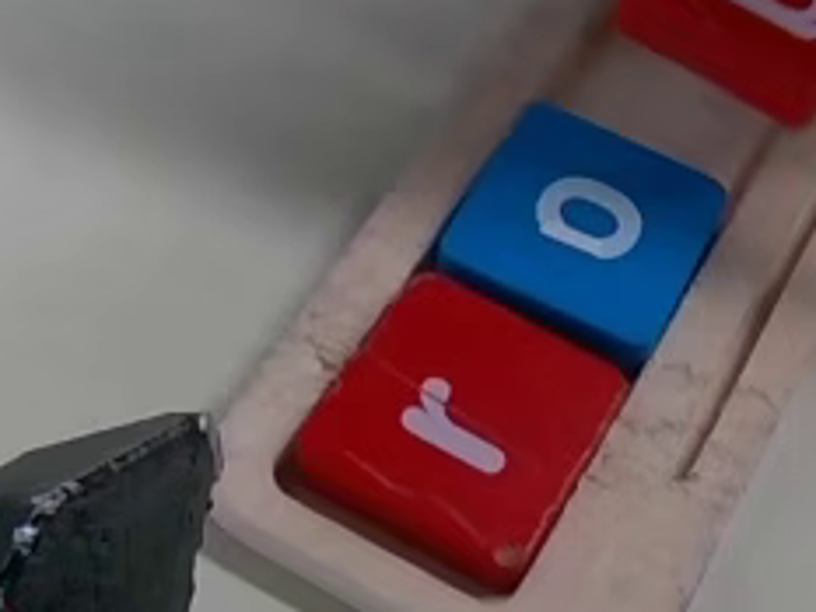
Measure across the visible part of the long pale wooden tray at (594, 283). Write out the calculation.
Actual size ≈ 5.9 cm
Edge pixels: (397, 186), (792, 381)
Apparent size = sqrt((792 - 397)^2 + (381 - 186)^2) = 441 px
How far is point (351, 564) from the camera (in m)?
0.16
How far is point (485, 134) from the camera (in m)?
0.20
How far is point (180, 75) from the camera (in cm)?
19.8
